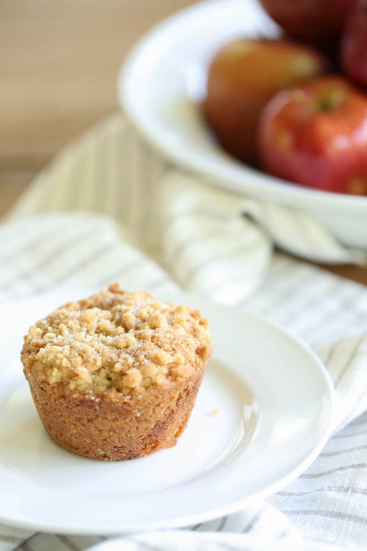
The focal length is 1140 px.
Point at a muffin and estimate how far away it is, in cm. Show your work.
Location: (117, 373)
Endpoints: (32, 396), (211, 346)
Apparent size = √((211 − 32)² + (396 − 346)²) = 186 px
Real size ≈ 6.9 cm
Depth = focal length × real size / apparent size = 1140 × 6.9 / 186 = 42.3 cm
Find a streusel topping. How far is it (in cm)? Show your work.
Location: (116, 343)
Endpoints: (23, 350), (208, 337)
Apparent size = √((208 − 23)² + (350 − 337)²) = 185 px
Real size ≈ 6.9 cm
Depth = focal length × real size / apparent size = 1140 × 6.9 / 185 = 42.5 cm
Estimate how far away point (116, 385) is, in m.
0.41
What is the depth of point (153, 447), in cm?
42.7
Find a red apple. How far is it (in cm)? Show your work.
Location: (252, 87)
Endpoints: (214, 132), (290, 42)
Apparent size = √((290 − 214)² + (132 − 42)²) = 118 px
Real size ≈ 6.9 cm
Depth = focal length × real size / apparent size = 1140 × 6.9 / 118 = 66.7 cm
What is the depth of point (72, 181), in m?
0.71
